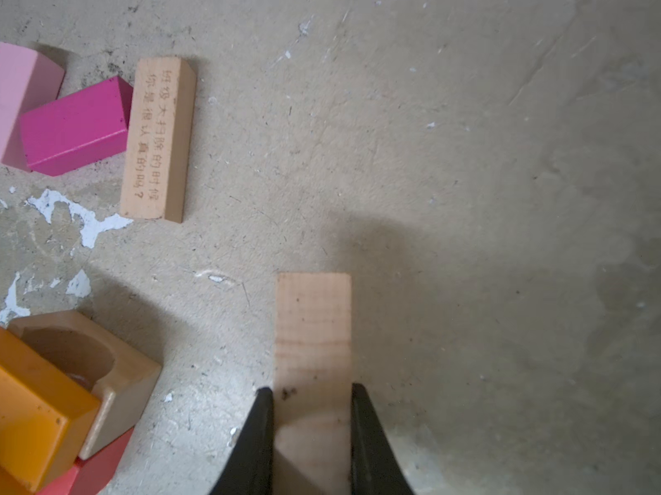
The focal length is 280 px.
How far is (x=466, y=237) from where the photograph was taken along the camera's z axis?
129 millimetres

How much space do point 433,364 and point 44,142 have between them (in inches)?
8.46

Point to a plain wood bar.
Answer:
[312, 334]

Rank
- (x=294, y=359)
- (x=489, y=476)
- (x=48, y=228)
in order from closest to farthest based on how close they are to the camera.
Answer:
(x=294, y=359) < (x=489, y=476) < (x=48, y=228)

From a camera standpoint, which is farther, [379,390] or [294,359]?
[379,390]

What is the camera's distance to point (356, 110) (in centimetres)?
13.6

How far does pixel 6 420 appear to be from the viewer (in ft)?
0.291

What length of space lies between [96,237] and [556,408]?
0.749 ft

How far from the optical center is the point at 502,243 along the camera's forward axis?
0.128m

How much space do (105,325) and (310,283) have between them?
0.405 ft

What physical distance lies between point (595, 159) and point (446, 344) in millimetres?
96

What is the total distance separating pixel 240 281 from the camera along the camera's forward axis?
133 mm

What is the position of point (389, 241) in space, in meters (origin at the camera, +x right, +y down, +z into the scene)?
(0.026, -0.003, 0.130)

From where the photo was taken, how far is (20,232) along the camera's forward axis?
0.143 meters

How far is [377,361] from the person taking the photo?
127mm

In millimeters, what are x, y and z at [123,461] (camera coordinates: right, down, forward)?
(-103, 100, 130)

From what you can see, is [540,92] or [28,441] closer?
[28,441]

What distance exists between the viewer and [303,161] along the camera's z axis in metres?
0.135
